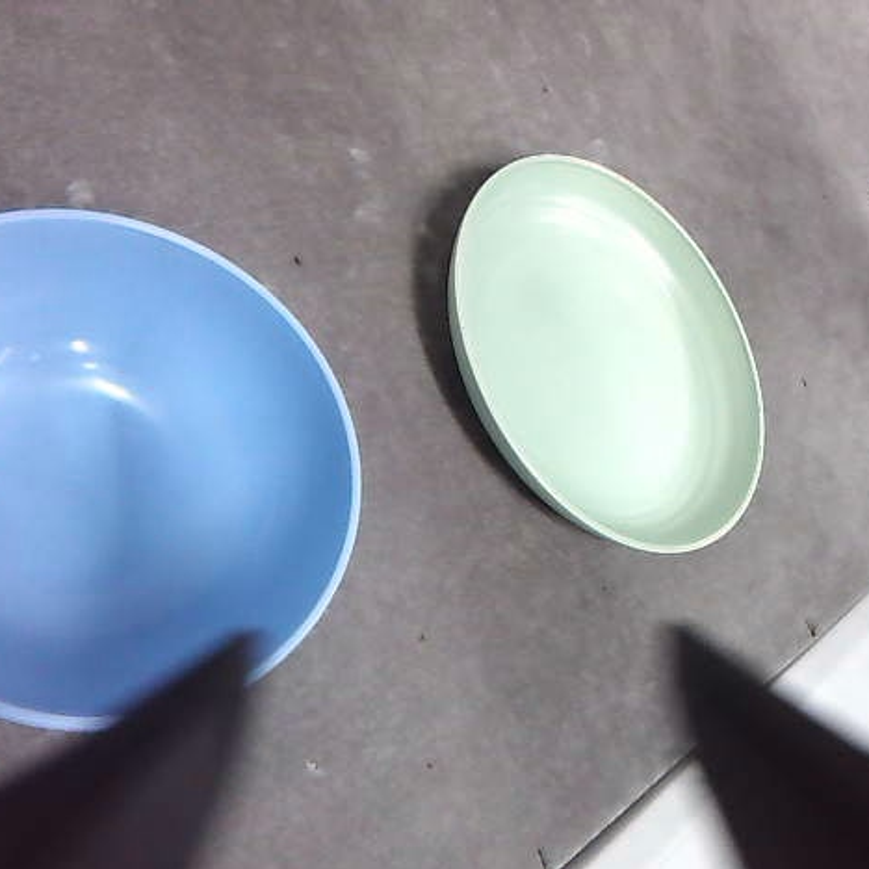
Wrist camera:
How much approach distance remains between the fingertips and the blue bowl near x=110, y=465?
0.14 metres or so.
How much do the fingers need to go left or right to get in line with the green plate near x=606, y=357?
0.07 metres to the right to line up with the green plate near x=606, y=357.
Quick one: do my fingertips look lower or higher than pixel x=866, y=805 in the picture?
The fingertips are higher in the picture.
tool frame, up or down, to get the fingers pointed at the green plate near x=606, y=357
To aim directly at the green plate near x=606, y=357, the end effector must shift, in its own frame, down.
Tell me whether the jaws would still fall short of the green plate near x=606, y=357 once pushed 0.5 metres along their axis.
No.
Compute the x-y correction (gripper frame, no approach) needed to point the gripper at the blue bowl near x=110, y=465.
To line the gripper up with the blue bowl near x=110, y=465 in its own frame, it should move 0.11 metres to the left and 0.03 metres down.
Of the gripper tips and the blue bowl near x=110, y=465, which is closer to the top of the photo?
The blue bowl near x=110, y=465 is nearer the top of the photo than the gripper tips.
